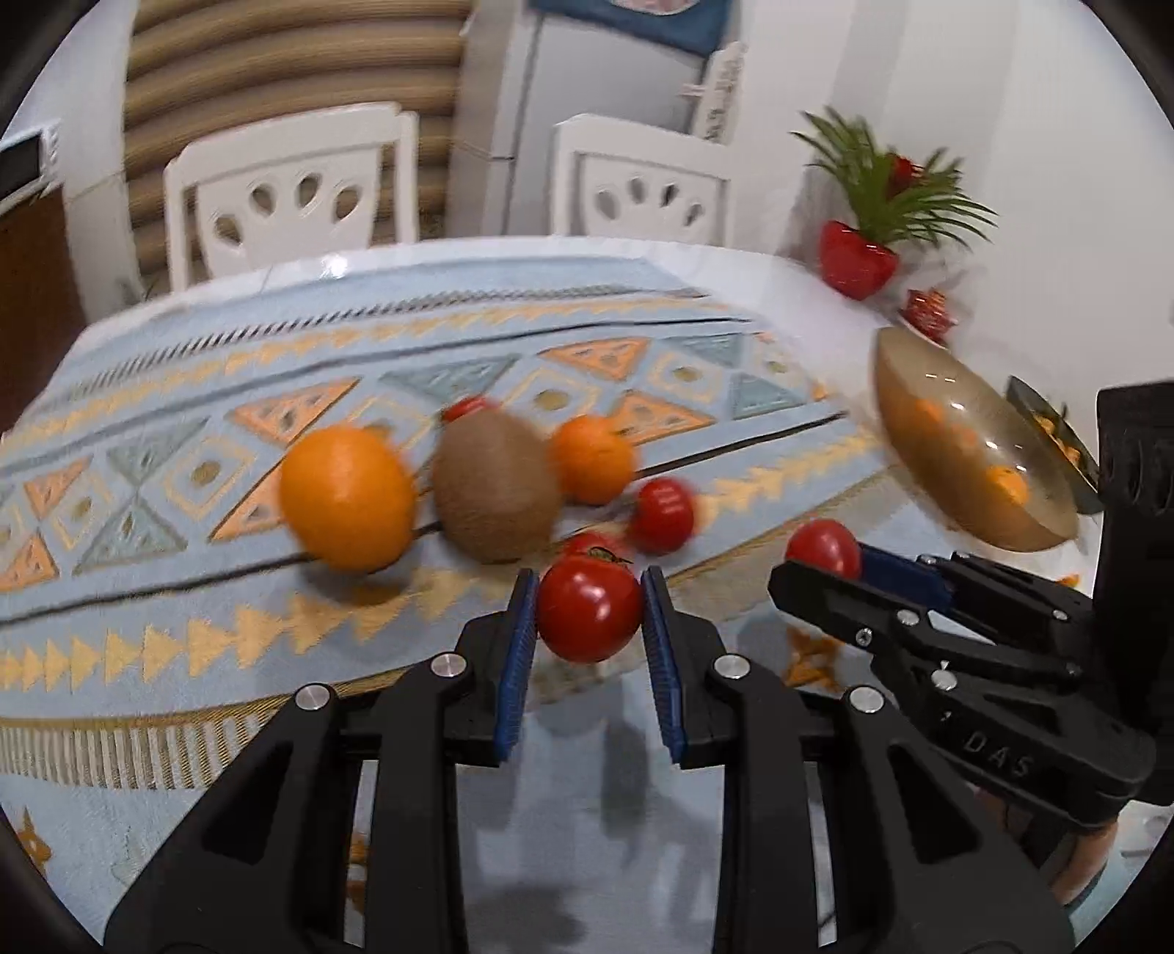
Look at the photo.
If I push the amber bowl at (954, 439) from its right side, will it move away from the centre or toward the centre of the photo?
Toward the centre.
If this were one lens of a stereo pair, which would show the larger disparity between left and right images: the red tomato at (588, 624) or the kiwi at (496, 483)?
The red tomato.
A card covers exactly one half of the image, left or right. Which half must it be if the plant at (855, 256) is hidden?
Right.
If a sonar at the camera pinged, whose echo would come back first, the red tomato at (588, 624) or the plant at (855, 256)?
The red tomato.
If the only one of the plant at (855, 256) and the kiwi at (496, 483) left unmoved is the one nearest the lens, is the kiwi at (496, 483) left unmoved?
Yes.
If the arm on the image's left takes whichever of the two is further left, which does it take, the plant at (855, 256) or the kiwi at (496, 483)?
The kiwi.
